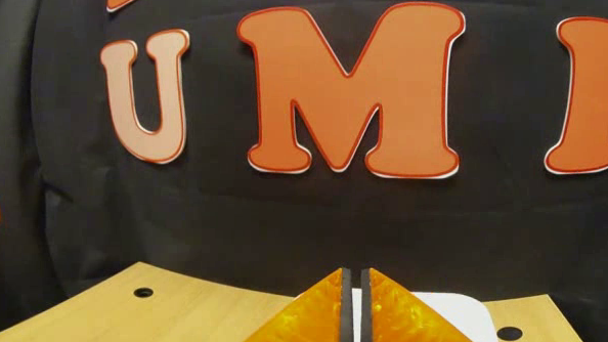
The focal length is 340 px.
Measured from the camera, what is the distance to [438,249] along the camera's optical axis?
52.8 cm

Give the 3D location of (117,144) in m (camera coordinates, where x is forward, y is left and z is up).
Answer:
(0.712, 0.465, 0.056)

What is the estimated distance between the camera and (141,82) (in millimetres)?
618

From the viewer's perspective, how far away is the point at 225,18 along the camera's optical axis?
0.502m

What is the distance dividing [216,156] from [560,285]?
2.479 feet

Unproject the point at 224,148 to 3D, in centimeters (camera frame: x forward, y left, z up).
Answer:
(59.3, 14.8, 4.3)

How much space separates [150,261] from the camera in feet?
2.725

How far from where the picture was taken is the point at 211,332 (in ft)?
1.897

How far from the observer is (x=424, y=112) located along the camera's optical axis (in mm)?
441

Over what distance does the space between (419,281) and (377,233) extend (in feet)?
0.483

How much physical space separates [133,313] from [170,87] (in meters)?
0.570

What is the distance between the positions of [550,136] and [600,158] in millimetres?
115

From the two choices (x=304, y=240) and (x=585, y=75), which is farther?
(x=304, y=240)

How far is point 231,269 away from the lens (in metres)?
0.716

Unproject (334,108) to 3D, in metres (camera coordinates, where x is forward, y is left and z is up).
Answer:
(0.486, -0.045, 0.108)

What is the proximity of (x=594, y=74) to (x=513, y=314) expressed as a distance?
541 mm

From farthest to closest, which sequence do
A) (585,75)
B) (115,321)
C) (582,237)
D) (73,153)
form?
(73,153), (115,321), (582,237), (585,75)

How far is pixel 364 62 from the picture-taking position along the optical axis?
1.458ft

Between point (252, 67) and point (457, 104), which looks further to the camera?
point (252, 67)

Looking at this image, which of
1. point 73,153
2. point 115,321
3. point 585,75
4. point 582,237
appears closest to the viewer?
point 585,75

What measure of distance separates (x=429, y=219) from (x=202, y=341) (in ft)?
1.673

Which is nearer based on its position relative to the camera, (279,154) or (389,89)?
(389,89)

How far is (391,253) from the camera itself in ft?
1.842
